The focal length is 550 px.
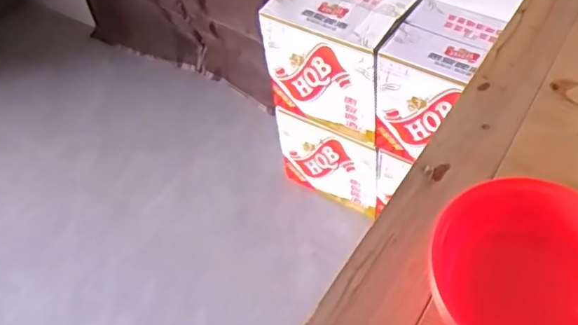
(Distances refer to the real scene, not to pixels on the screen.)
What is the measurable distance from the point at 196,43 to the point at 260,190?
0.650 metres

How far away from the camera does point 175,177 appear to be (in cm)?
180.3

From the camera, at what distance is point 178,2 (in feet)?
6.220

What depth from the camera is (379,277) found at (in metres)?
0.511

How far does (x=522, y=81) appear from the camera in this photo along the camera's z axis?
646mm

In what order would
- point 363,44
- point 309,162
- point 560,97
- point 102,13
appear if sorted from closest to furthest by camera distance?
point 560,97
point 363,44
point 309,162
point 102,13

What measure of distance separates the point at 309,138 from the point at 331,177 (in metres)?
0.127

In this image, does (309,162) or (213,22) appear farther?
(213,22)

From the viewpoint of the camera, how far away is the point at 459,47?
3.603 ft

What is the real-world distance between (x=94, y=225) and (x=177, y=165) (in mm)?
287

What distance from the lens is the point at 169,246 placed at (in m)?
1.641

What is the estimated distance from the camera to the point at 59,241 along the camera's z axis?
1.693 meters

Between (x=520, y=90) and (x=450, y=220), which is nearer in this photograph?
(x=450, y=220)

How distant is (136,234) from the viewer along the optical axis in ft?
5.531

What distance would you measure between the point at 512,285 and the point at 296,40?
915 mm

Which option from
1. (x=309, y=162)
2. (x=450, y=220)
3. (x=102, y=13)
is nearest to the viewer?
(x=450, y=220)

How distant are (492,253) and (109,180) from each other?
1.553 meters

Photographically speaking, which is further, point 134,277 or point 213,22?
point 213,22

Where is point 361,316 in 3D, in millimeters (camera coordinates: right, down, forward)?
(65, 130, 492)

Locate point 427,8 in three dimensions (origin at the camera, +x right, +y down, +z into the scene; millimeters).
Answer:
(313, -349, 1192)

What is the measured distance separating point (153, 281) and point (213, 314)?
0.680ft

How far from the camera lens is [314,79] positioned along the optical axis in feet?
4.296

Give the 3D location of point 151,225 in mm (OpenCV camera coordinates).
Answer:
(-381, 172, 1698)
